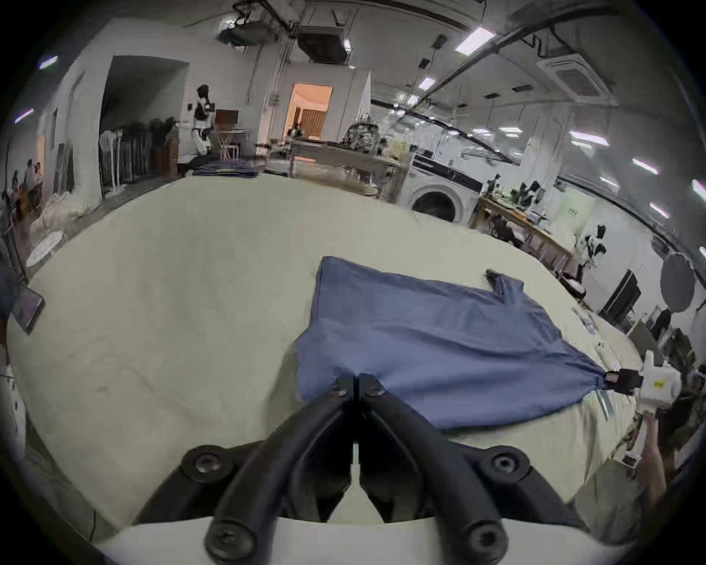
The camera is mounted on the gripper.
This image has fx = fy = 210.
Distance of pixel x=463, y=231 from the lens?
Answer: 92.4 centimeters
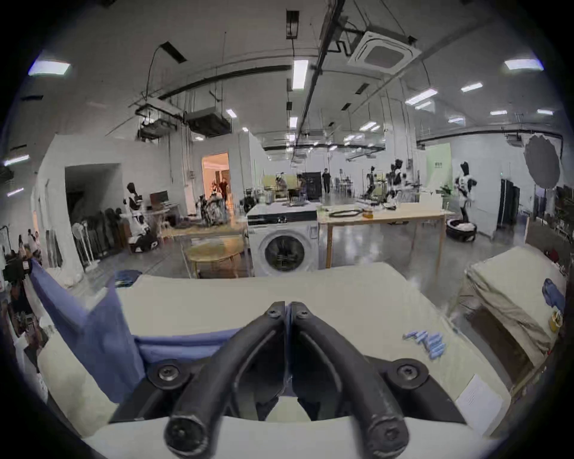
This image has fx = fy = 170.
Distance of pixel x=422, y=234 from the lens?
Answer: 283.8 centimeters
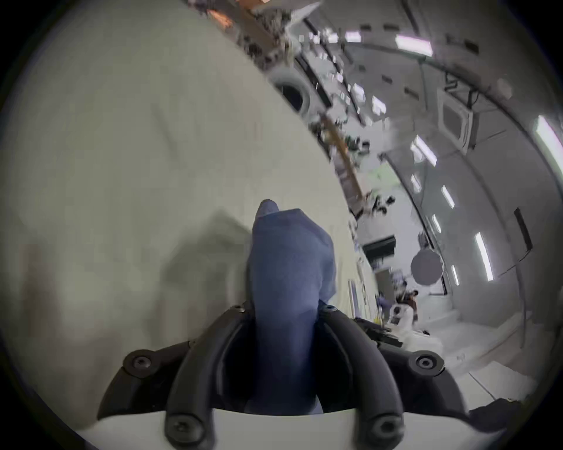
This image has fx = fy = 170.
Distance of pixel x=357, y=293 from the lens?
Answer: 58.9 centimeters
